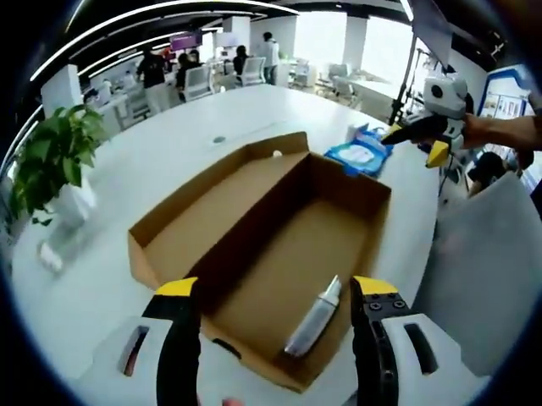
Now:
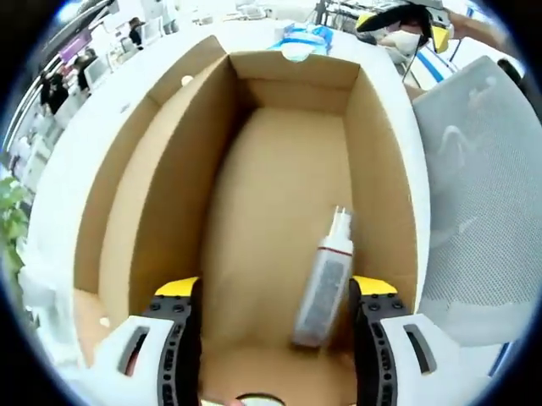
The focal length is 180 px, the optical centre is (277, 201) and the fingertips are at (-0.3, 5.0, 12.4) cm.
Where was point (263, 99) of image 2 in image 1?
[322, 191]
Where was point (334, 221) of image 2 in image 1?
[331, 284]
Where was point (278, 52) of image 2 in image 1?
[341, 166]
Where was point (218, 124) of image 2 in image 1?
[287, 199]
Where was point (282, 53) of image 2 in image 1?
[343, 168]
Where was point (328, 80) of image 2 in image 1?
[367, 194]
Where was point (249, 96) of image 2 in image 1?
[313, 185]
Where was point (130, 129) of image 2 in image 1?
[221, 166]
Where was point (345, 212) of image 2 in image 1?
[339, 280]
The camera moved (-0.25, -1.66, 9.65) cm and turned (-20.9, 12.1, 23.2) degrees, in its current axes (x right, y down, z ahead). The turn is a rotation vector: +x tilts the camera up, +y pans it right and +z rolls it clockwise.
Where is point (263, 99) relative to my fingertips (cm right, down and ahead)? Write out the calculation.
In image 1: (322, 191)
Lens distortion: too large to triangulate
Depth by eye ≈ 20.7 cm
Right of the camera ≈ -1.7 cm
Down from the camera ≈ -13.4 cm
From the fingertips = (right, down, depth) - fingertips = (-1.7, -13.4, 20.7) - (-0.3, 5.0, 12.4) = (-1.4, -18.4, 8.3) cm
Between the fingers? no
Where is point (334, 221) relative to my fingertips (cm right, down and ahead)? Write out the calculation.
In image 1: (331, 284)
Lens distortion: too large to triangulate
Depth by eye ≈ 14.9 cm
Right of the camera ≈ 4.9 cm
Down from the camera ≈ 1.7 cm
From the fingertips = (right, down, depth) - fingertips = (4.9, 1.7, 14.9) - (-0.3, 5.0, 12.4) = (5.2, -3.3, 2.5) cm
Between the fingers? no
